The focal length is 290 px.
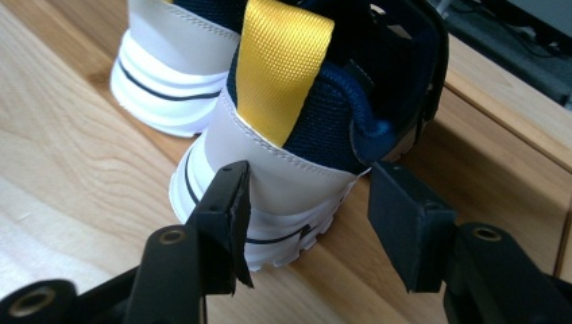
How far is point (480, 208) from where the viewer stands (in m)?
0.203

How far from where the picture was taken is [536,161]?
235 millimetres

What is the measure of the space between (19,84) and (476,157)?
0.320 m

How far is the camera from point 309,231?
150 mm

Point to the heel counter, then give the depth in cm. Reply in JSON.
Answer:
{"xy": [283, 182], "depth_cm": 12.0}

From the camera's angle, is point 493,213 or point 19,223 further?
point 493,213

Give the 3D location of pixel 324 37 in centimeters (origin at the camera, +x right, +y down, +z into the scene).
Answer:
(1.2, -3.7, 8.7)

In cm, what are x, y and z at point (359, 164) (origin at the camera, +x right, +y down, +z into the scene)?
(2.9, 0.1, 11.3)

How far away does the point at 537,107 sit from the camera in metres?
0.273

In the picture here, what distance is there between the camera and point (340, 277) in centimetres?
16.1

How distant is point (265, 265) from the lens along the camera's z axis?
0.159 meters

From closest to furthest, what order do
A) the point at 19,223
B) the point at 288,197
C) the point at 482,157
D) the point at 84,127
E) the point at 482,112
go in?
the point at 288,197 → the point at 19,223 → the point at 84,127 → the point at 482,157 → the point at 482,112

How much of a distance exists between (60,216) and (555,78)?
6.958 ft

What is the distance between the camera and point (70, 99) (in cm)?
18.5

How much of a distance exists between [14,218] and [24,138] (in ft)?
0.158

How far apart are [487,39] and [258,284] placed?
6.494 feet

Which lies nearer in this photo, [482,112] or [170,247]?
[170,247]

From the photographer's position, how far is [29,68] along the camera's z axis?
189mm
